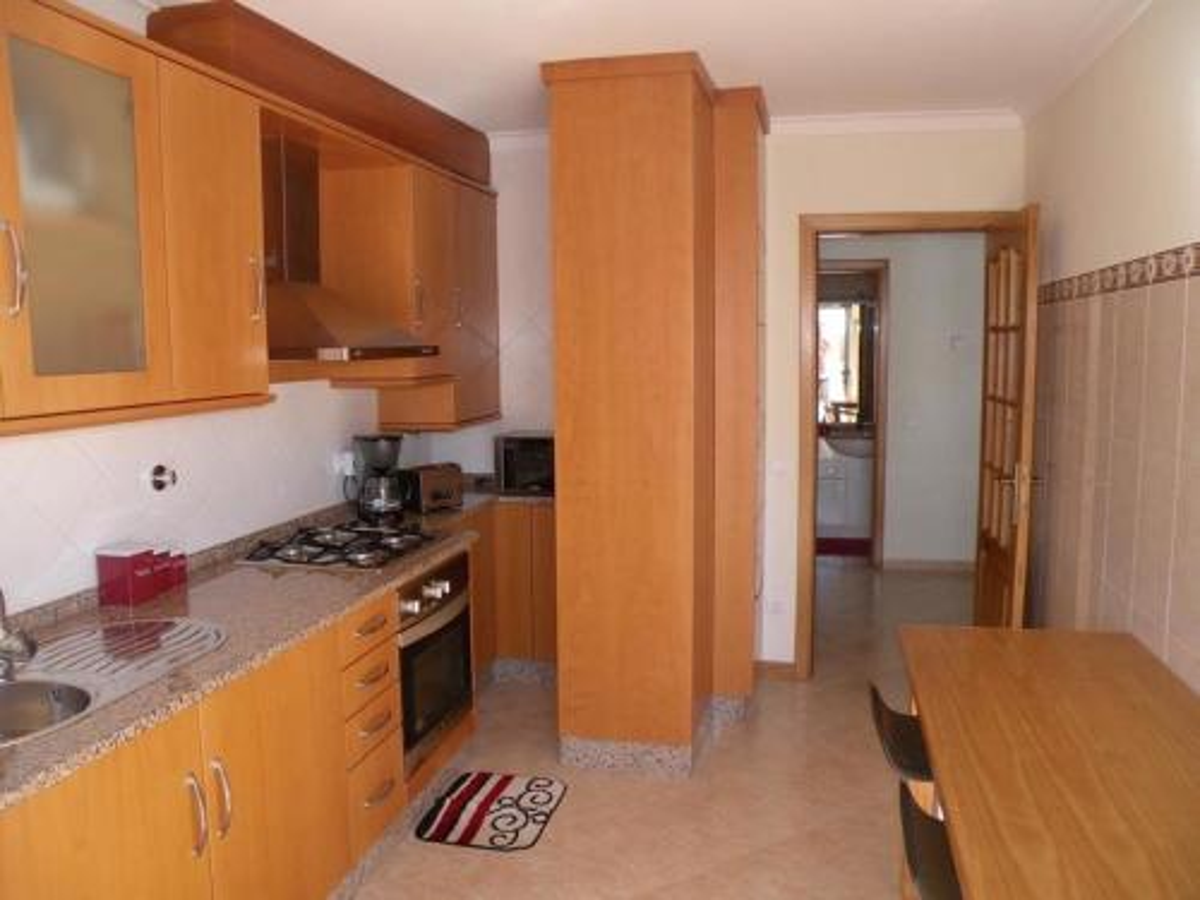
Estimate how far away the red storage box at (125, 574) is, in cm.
265.2
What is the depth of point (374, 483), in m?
3.98
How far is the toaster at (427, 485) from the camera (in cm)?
405.5
